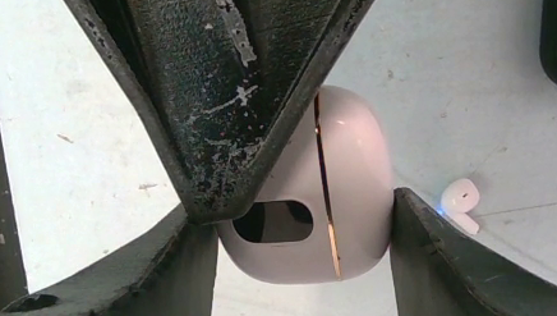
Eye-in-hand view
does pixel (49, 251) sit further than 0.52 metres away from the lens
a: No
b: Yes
a

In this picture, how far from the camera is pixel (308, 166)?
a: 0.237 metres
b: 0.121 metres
b

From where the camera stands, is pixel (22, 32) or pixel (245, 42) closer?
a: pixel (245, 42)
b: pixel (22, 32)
a

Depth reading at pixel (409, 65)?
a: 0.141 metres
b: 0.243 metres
b

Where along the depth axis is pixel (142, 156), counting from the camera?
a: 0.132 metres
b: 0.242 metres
b

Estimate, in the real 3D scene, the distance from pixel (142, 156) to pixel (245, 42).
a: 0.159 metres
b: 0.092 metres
a

